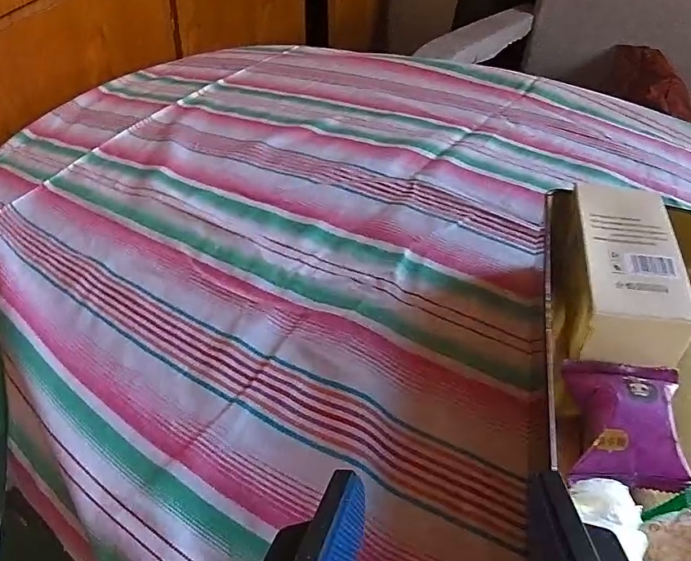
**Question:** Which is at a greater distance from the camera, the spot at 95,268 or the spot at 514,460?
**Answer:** the spot at 95,268

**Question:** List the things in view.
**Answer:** Striped tablecloth, cream box, purple packet, white item, open container, gripper fingers

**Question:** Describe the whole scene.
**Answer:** A table is covered with a wrinkled cloth striped in pink, green, white and other colours. At the right, an open container holds a cream box with a barcode, a shiny purple packet and other small items. Dark gripper fingers reach in from the bottom, and orange-brown wood is visible behind the table.

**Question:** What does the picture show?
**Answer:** A table covered with a striped cloth, with an open container of packaged items at the right and gripper fingers at the bottom edge.

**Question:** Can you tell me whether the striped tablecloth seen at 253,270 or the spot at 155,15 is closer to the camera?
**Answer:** the striped tablecloth seen at 253,270

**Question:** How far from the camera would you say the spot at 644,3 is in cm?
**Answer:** 74 cm

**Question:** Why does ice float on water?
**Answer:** Ice is less dense than liquid water because water expands when it freezes.

